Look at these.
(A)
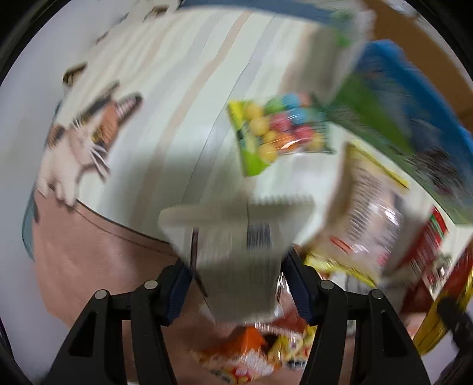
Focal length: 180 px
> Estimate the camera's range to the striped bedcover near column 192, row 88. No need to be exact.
18 centimetres
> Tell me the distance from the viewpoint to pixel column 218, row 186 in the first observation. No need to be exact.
18 centimetres
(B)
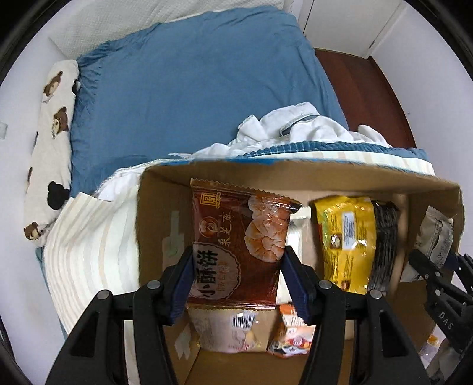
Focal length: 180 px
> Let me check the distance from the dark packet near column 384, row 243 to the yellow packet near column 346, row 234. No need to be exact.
5 centimetres
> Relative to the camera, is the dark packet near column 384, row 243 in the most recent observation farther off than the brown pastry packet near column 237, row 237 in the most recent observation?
Yes
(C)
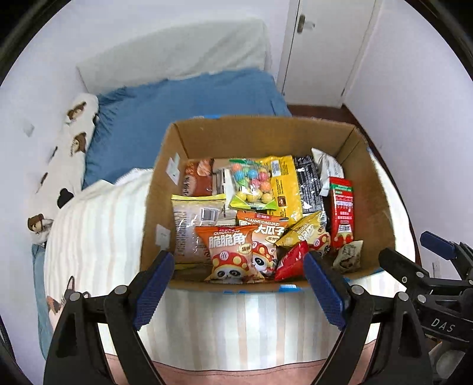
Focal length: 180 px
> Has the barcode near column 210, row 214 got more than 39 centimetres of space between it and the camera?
No
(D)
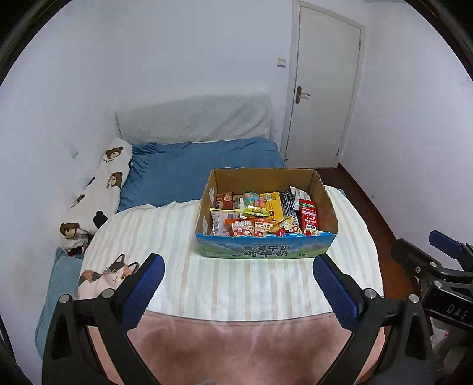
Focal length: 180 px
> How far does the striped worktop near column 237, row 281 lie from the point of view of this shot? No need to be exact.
38 centimetres
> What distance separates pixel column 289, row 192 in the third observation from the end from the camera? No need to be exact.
20 centimetres
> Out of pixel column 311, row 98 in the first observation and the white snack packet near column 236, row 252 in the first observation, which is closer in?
The white snack packet near column 236, row 252 in the first observation
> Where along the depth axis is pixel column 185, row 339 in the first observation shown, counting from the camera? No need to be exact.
17 centimetres
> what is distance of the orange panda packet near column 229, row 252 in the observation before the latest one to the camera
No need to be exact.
21 centimetres
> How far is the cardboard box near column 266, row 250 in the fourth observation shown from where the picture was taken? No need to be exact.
39 centimetres
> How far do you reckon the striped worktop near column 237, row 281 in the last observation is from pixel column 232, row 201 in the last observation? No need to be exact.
24 centimetres
